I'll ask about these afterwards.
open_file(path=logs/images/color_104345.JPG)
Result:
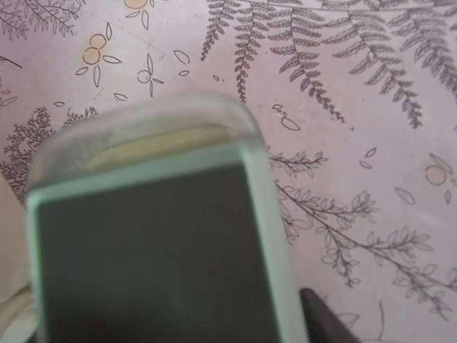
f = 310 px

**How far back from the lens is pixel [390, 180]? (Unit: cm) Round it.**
14

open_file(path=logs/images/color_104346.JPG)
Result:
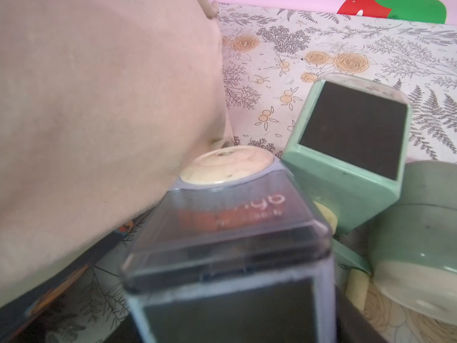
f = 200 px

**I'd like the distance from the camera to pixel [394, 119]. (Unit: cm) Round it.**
10

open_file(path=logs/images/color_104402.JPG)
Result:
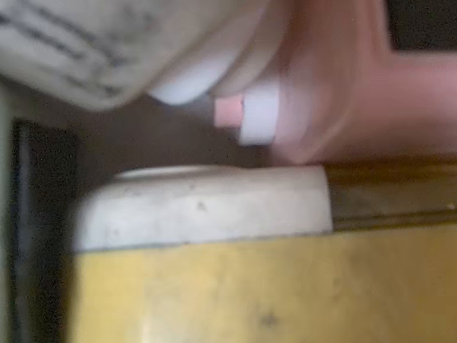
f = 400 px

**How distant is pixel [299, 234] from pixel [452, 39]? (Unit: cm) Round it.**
3

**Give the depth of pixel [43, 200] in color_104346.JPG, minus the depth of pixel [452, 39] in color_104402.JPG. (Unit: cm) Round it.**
3

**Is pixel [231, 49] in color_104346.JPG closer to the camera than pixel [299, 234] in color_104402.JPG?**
No.

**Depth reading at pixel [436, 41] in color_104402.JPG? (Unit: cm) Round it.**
4

